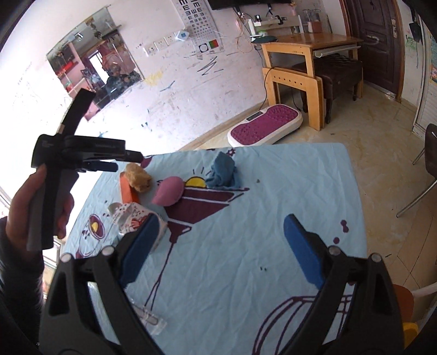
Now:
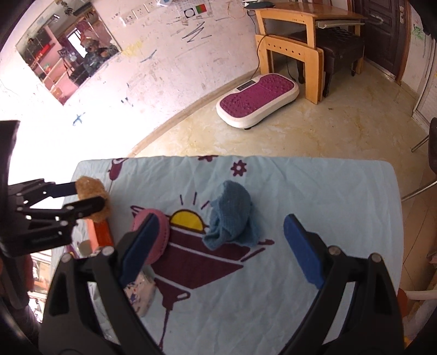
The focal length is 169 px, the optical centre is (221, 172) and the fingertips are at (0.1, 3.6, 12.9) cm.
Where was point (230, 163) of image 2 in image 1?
[226, 151]
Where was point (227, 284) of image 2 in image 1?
[218, 217]
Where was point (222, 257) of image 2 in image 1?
[216, 200]
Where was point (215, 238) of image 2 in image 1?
[211, 180]
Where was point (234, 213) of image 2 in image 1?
[223, 167]
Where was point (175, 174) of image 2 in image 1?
[190, 159]
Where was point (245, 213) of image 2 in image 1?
[230, 169]
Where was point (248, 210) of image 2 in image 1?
[232, 168]
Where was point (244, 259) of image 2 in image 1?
[230, 200]
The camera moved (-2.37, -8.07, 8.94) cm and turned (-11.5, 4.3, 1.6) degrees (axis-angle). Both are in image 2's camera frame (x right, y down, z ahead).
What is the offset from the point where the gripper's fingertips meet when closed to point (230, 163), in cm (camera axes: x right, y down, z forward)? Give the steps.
Match in image 1: (226, 151)
Lens distortion: small
With the camera's turn undone = (226, 151) rotated by (11.5, -4.3, -1.6) degrees = (212, 115)
Disparity in y = 115 - 163 = -48 px
Pixels from centre = 115 - 172 = -57 px
Depth = (focal length · move down - pixels from centre · move ahead) / disparity = (169 · (-8.07) - (-57) · 8.94) / (-48) = (-1363.83 - (-509.58)) / (-48) = -854.25 / (-48) = 17.8 cm
Right of the camera = (x - centre x) · depth / focal length = (230 - 221) · 17.8 / 169 = 0.9 cm
Down from the camera = (y - centre y) · depth / focal length = (163 - 172) · 17.8 / 169 = -0.9 cm
From the fingertips = (right, down, depth) - fingertips = (0.9, -0.9, 17.8) - (0.1, 3.6, 12.9) = (0.8, -4.5, 4.9) cm
Is that point where the fingertips would close? no
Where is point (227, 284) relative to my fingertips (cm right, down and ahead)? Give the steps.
Match in image 1: (218, 217)
Lens distortion: too large to triangulate
Depth by eye ≈ 11.9 cm
Right of the camera ≈ 0.5 cm
Down from the camera ≈ 9.4 cm
From the fingertips = (right, down, depth) - fingertips = (0.5, 9.4, 11.9) - (0.1, 3.6, 12.9) = (0.4, 5.8, -1.0) cm
Is that point where the fingertips would close? no
